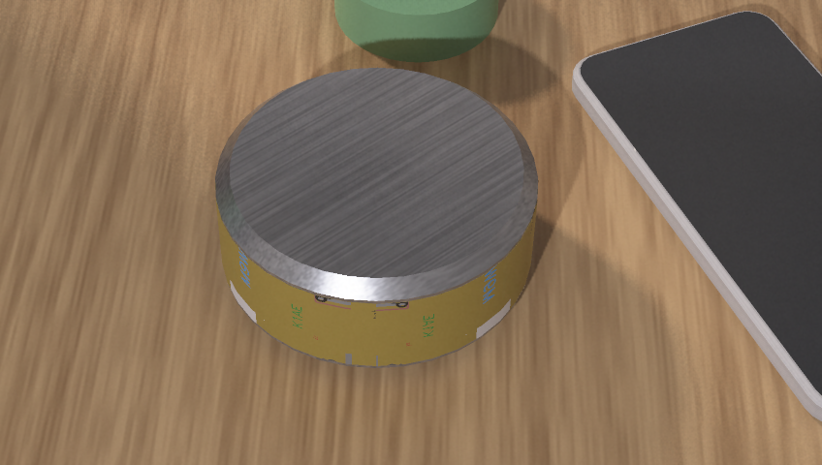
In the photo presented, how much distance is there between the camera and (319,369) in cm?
44.3

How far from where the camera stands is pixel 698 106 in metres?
0.50

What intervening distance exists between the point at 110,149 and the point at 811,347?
0.21m

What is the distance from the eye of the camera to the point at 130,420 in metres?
0.43

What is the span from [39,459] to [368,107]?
0.13m

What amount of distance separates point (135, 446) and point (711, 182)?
0.579 ft

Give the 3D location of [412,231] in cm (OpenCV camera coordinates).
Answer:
(0.0, 0.0, 42.9)

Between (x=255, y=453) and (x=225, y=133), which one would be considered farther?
(x=225, y=133)

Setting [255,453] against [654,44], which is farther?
[654,44]

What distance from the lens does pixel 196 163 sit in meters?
0.49

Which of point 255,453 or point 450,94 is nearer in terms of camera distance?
point 255,453

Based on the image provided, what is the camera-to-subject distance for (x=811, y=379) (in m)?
0.43

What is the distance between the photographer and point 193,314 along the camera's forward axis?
0.46m

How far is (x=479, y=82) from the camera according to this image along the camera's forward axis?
518 mm

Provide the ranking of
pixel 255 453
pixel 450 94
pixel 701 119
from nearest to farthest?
pixel 255 453 → pixel 450 94 → pixel 701 119

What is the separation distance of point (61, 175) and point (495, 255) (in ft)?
0.45

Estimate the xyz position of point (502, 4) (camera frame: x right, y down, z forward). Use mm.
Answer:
(29, -73, 543)

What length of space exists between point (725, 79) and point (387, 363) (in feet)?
0.48

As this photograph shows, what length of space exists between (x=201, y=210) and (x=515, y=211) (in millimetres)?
98

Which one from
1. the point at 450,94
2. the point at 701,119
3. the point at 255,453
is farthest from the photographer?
the point at 701,119

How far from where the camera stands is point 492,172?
443 mm

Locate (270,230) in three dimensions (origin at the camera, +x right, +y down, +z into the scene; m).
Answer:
(-0.035, -0.001, 0.428)

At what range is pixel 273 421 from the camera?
0.43 metres
